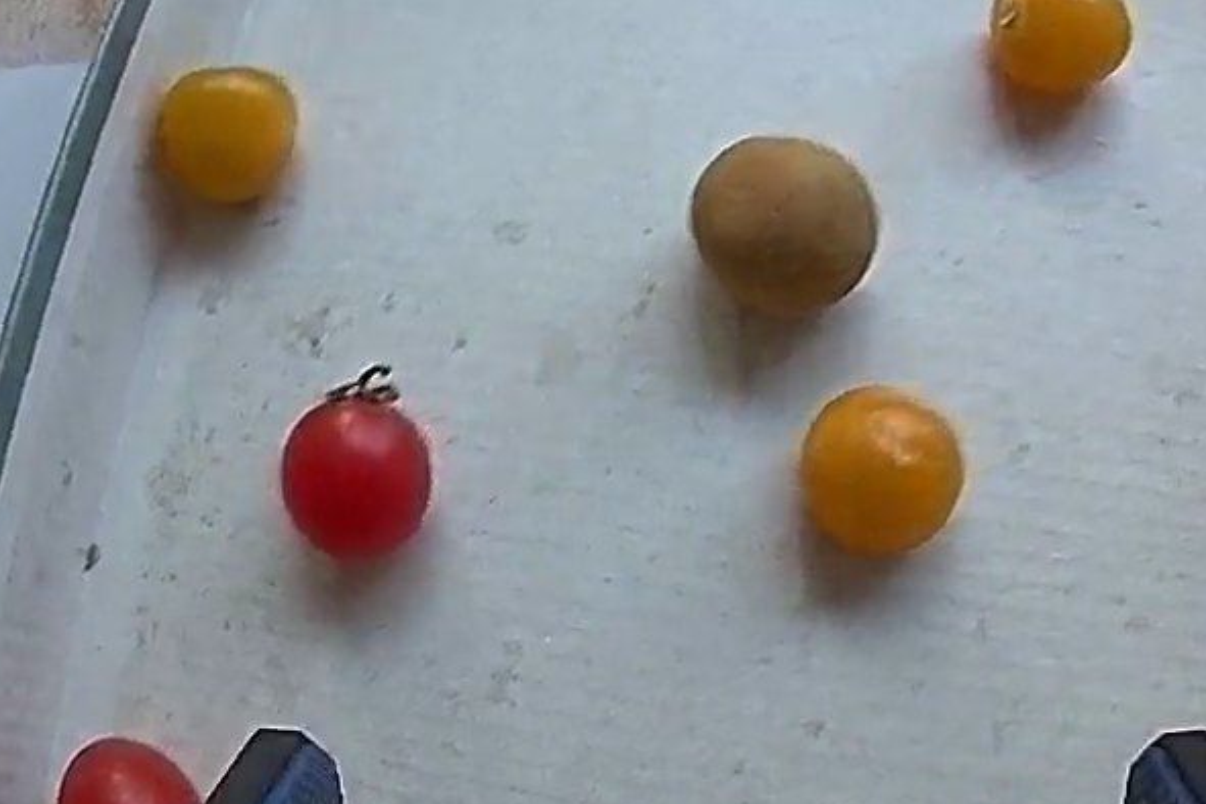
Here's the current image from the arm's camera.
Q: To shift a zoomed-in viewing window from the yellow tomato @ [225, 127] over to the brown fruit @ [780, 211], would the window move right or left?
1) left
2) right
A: 2
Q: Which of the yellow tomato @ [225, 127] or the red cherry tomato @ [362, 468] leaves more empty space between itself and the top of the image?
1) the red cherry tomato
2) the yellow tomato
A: 1
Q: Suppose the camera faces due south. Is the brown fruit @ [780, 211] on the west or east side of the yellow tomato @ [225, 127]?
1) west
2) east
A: 1
